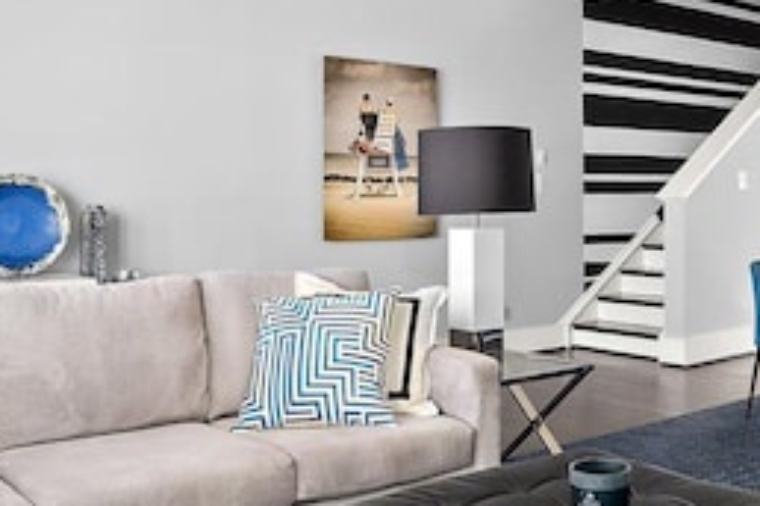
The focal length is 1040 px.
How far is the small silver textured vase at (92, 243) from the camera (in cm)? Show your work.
Endpoints: (95, 204), (96, 281)
Actual size ~ 36.9 cm
Size in pixels = sqrt((96 - 95)**2 + (281 - 204)**2) = 77 px
Depth = focal length * actual size / size in pixels = 1040 * 36.9 / 77 = 498.4 cm
